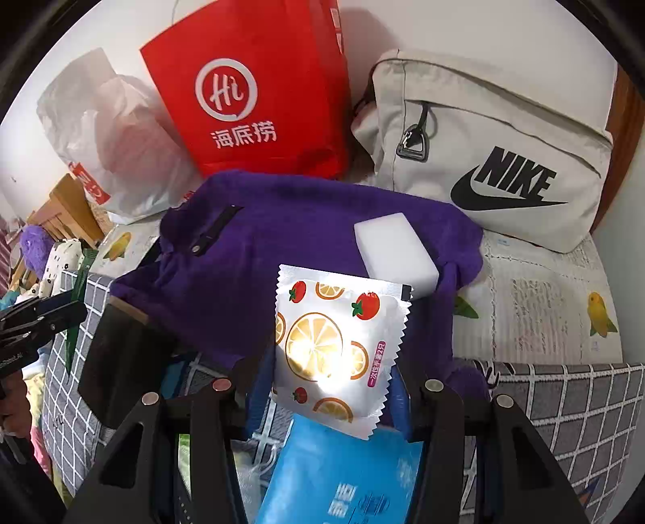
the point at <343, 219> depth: 26.8 cm
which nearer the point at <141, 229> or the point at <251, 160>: The point at <251, 160>
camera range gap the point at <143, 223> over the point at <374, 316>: 25.8 cm
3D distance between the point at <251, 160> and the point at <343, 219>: 15.1 cm
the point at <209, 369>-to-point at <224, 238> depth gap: 8.7 cm
